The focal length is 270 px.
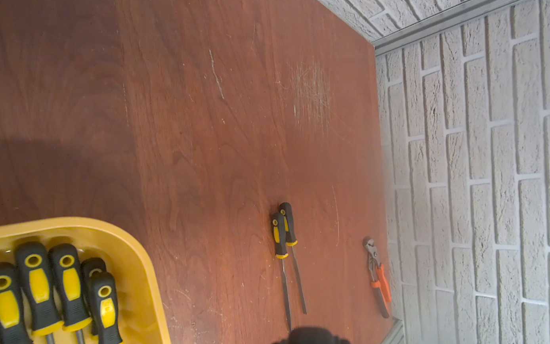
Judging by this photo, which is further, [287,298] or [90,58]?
[287,298]

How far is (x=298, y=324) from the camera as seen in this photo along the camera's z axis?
1.320 ft

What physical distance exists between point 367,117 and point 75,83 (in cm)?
55.6

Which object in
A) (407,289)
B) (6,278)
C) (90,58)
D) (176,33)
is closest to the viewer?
(6,278)

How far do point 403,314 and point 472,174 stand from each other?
0.417 m

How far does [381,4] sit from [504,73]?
30.7 centimetres

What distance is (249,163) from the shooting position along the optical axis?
0.365 m

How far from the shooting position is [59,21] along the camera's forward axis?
25.0 centimetres

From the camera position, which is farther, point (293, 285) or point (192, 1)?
point (293, 285)

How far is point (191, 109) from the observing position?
0.319 metres

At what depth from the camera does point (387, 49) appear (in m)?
0.702

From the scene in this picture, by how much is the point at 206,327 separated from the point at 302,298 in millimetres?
165

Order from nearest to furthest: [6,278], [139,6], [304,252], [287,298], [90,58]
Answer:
1. [6,278]
2. [90,58]
3. [139,6]
4. [287,298]
5. [304,252]

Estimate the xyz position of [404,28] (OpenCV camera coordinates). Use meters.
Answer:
(0.333, -0.338, 0.666)

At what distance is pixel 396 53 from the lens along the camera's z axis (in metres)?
0.708

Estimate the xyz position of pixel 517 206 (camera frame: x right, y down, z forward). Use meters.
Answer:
(0.545, 0.071, 0.522)

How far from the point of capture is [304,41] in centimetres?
48.2

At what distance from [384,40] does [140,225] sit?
708 mm

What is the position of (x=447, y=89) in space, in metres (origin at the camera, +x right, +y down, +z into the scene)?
(0.429, -0.190, 0.622)

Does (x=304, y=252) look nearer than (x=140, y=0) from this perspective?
No

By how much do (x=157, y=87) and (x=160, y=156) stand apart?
0.065 metres

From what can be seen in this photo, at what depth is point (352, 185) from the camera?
56.4cm

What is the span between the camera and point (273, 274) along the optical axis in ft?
1.236
